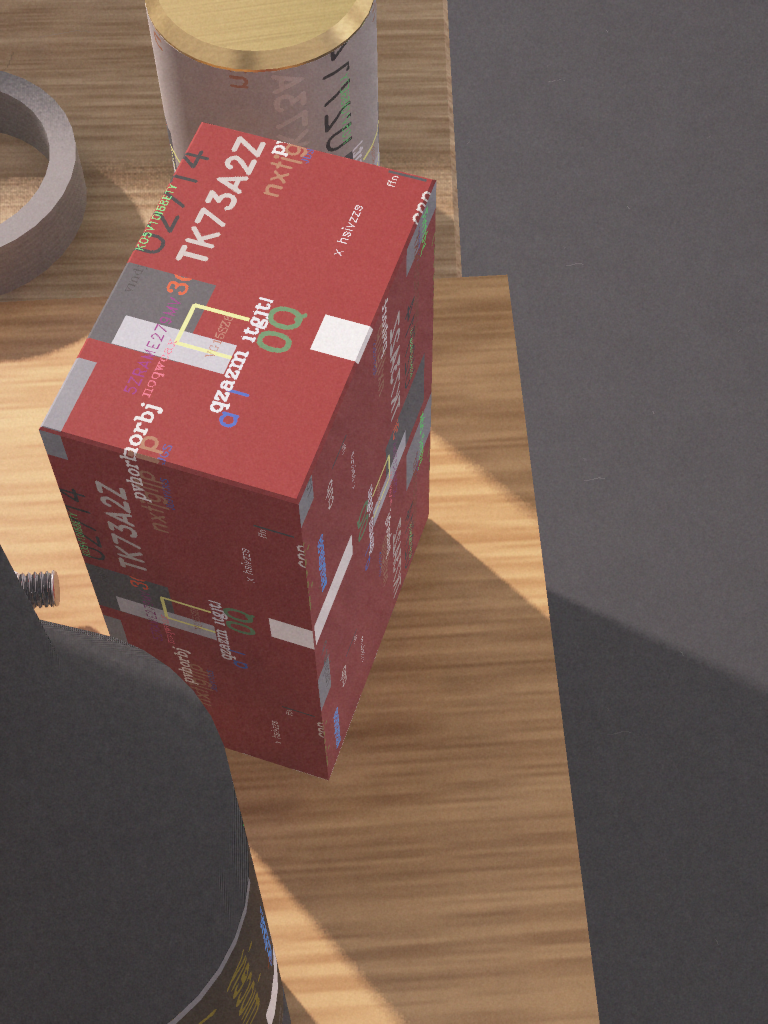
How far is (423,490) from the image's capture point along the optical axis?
527 mm

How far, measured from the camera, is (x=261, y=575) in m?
0.400

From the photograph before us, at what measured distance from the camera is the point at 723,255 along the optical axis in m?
1.712

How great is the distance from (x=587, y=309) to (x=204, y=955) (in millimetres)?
1416

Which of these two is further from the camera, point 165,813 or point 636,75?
point 636,75

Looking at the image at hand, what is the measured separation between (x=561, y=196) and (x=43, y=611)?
4.286 ft

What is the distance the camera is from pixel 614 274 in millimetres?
1701

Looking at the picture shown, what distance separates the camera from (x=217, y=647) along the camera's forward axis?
447mm

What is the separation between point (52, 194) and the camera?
23.42 inches

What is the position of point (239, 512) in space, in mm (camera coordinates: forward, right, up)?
(376, -33, 0)

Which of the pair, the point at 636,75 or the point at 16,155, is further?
the point at 636,75

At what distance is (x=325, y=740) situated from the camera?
0.480 m

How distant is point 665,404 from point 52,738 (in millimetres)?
1405

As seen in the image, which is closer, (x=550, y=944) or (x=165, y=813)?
(x=165, y=813)

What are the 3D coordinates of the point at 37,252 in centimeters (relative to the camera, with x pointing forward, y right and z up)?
(59.8, -12.5, 9.3)

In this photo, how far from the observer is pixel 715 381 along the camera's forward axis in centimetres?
163.2

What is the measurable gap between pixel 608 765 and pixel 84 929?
1186 millimetres
